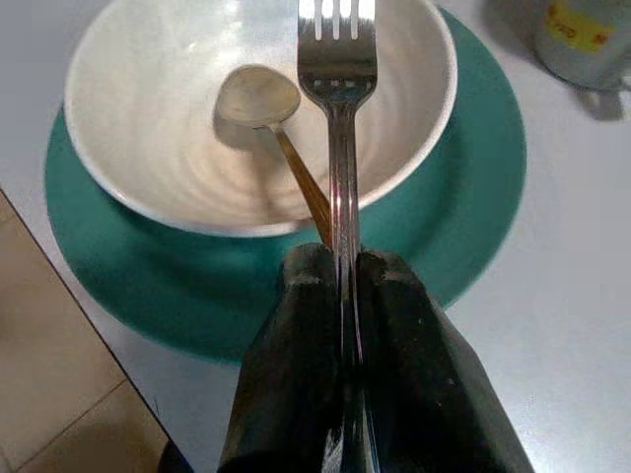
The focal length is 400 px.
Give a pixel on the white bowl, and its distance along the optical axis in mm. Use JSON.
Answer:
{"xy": [178, 168], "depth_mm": 183}

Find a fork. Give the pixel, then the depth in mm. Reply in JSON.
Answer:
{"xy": [336, 118], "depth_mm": 118}

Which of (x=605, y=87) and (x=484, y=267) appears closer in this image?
(x=484, y=267)

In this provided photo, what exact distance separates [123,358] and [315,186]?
0.11 metres

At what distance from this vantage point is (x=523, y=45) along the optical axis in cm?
23.4

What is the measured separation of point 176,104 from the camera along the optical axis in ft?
0.62

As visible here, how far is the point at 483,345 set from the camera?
16.4 centimetres

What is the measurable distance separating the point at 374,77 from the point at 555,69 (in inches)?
5.98

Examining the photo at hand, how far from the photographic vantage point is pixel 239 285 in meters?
0.18

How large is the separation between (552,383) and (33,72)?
31.8cm

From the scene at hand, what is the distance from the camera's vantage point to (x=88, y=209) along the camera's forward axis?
0.18m

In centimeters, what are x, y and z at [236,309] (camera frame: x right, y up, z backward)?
(-3.3, -3.2, -16.7)

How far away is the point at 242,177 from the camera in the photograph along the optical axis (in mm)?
191

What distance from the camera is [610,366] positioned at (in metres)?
0.16

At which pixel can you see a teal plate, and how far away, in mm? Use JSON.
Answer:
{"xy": [472, 197], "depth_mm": 175}

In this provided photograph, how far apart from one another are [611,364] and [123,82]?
23.3cm

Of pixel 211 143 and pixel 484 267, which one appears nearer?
pixel 484 267

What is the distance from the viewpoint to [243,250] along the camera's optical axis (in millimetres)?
186

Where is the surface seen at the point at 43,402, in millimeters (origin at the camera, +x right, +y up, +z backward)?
(-561, -350, -825)
